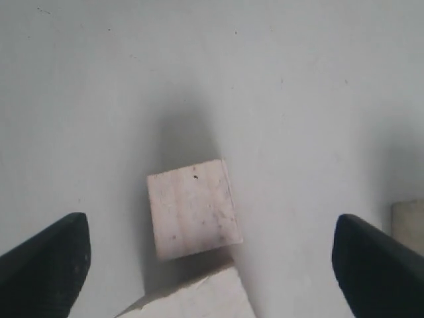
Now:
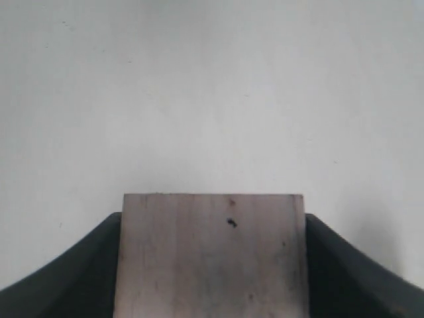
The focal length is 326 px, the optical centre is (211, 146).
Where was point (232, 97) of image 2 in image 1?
[226, 41]
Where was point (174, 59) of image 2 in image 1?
[159, 15]
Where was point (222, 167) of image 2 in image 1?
[227, 116]
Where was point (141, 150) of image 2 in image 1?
[142, 115]
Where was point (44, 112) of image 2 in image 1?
[43, 97]
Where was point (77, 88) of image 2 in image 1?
[69, 67]
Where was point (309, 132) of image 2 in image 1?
[316, 60]
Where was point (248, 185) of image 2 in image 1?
[257, 129]
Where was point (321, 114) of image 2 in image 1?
[327, 38]
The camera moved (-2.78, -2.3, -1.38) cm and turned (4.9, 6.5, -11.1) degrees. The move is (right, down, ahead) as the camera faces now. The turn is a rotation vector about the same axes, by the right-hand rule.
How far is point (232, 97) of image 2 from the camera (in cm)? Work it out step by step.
In image 1: (226, 41)
Lens distortion: small
With the camera's turn undone = (226, 41) rotated by (-4.9, -6.5, 11.1) degrees = (206, 72)
Parallax in x = 206 - 232 = -26 px
Pixels from centre = 206 - 211 = -5 px
Depth = (focal length · move right - pixels from centre · move ahead) / parallax = (326 · (-2.78) - (-5) · (-1.38)) / (-26) = (-906.28 - 6.9) / (-26) = -913.18 / (-26) = 35.1 cm
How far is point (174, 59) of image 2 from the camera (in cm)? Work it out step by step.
In image 1: (159, 15)
Lens distortion: small
With the camera's turn undone = (159, 15) rotated by (-4.9, -6.5, 11.1) degrees = (146, 33)
Parallax in x = 146 - 174 = -28 px
Pixels from centre = 146 - 211 = -65 px
Depth = (focal length · move right - pixels from centre · move ahead) / parallax = (326 · (-2.78) - (-65) · (-1.38)) / (-28) = (-906.28 - 89.7) / (-28) = -995.98 / (-28) = 35.6 cm
